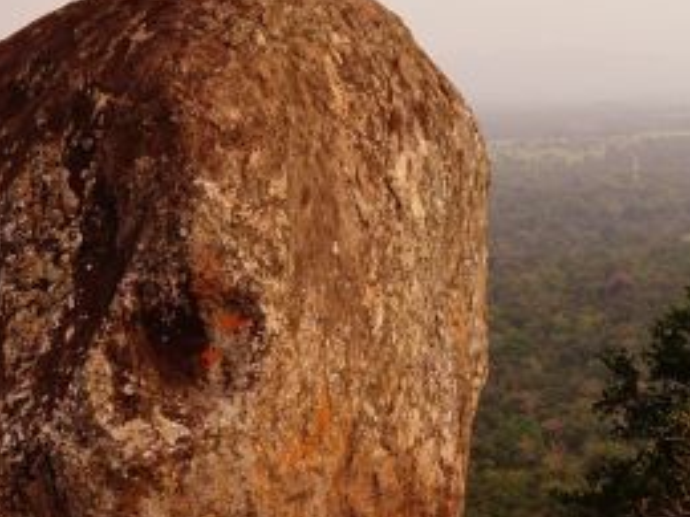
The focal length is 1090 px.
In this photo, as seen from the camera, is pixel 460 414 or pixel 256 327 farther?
pixel 460 414

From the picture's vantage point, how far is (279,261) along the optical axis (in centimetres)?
922

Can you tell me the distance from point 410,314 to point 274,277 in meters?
1.95

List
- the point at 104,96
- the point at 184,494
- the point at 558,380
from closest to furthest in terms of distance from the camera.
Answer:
the point at 184,494 < the point at 104,96 < the point at 558,380

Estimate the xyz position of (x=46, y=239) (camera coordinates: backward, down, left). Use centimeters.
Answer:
(-968, -14, 243)

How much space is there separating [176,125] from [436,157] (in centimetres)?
317

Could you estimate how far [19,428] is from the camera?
28.7 feet

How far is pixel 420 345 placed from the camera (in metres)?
10.7

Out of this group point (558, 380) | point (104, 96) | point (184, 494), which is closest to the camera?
point (184, 494)

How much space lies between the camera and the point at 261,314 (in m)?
8.96

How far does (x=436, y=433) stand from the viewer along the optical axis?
1068cm

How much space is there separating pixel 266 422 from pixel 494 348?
215 feet

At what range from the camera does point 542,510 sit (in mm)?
38114

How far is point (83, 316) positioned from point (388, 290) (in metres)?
2.77

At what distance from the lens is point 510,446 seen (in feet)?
158

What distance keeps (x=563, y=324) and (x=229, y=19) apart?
69.0 meters

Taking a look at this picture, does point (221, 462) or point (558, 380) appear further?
point (558, 380)

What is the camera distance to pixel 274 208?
935 cm

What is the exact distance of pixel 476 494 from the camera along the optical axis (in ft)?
129

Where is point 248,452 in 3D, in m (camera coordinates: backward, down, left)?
(-8.67, 1.51, 0.74)

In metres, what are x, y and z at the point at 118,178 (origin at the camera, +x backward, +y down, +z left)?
(-9.54, -0.64, 1.83)

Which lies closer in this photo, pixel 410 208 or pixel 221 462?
pixel 221 462

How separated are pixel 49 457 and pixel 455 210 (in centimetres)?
511
